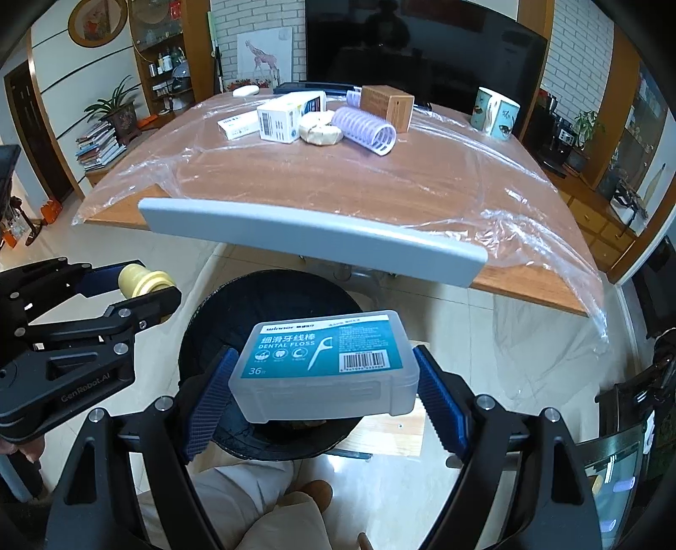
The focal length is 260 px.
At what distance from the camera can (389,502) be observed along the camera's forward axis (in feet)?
2.145

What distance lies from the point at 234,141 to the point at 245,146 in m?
0.028

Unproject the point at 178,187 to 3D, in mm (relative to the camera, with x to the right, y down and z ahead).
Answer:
(-156, -103, 231)

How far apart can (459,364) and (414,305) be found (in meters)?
0.316

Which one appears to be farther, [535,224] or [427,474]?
[427,474]

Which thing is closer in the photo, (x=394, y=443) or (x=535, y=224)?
(x=535, y=224)

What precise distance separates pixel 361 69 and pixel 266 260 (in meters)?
1.098

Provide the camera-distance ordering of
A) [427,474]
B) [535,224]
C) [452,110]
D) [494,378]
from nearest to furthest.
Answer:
[535,224] < [452,110] < [427,474] < [494,378]

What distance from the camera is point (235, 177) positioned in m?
0.236

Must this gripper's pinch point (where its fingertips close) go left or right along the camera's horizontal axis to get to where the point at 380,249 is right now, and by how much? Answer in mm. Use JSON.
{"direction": "right", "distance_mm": 36}

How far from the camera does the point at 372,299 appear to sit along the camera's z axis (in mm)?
1022

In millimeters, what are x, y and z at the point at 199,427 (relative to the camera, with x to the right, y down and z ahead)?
(-41, 46, 69)

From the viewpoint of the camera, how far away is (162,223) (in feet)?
0.669

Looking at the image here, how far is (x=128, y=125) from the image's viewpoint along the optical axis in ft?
3.517

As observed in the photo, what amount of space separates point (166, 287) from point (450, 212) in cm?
23.0

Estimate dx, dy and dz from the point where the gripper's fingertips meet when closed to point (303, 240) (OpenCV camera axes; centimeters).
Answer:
(-1.7, -6.9, 5.6)

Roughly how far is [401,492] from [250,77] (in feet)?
7.057

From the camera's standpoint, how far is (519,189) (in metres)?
0.245

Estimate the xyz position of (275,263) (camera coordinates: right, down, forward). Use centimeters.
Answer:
(-23.1, -10.1, 118.1)

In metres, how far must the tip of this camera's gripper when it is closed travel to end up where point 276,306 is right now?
0.265

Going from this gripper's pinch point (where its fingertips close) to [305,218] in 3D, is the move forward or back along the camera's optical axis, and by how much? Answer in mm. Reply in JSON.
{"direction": "forward", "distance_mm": 42}

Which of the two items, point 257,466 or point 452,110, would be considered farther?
point 257,466

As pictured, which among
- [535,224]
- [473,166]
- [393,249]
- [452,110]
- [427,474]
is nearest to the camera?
[393,249]

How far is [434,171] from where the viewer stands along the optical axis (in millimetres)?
247

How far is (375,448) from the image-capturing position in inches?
16.15

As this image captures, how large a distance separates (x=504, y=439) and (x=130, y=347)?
13.9 centimetres

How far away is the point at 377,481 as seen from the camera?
70.2 cm
